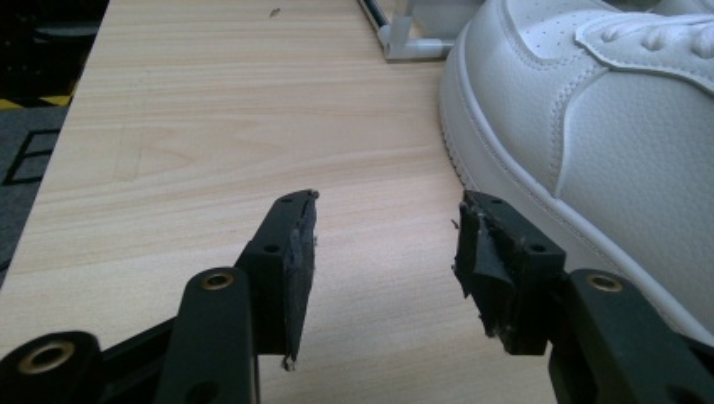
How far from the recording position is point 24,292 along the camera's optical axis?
4.85 inches

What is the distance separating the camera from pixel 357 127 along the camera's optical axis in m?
0.193

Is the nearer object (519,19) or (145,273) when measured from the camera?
(145,273)

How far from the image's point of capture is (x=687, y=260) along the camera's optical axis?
0.098 metres

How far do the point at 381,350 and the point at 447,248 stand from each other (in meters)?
0.051

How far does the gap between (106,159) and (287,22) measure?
0.157 meters

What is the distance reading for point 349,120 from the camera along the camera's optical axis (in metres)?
0.196

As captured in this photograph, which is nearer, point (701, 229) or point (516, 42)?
point (701, 229)

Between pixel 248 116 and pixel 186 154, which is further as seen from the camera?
pixel 248 116

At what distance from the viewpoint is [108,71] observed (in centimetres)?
20.6

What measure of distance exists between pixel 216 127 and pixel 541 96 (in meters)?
0.148

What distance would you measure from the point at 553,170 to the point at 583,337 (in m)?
0.081

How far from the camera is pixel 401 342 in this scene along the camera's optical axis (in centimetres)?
12.3

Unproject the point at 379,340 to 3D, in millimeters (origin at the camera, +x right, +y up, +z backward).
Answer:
(8, -47, -123)

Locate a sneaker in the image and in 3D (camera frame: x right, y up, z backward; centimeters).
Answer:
(607,108), at (8.1, 3.0, -11.8)

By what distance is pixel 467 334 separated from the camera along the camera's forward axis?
0.417 ft

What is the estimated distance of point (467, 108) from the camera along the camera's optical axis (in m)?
0.167

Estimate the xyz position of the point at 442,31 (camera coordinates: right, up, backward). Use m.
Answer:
(0.061, 0.123, -0.262)
